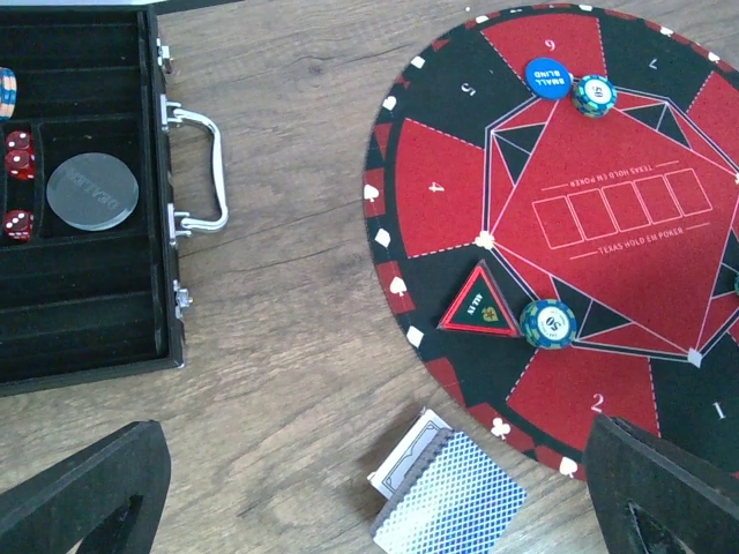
**To drag the blue button disc away from the centre of the photo, which way should it be pulled, right or left?**
Right.

**If you kept only the pixel columns with index below width / 2, would the blue button disc still be visible?**
No.

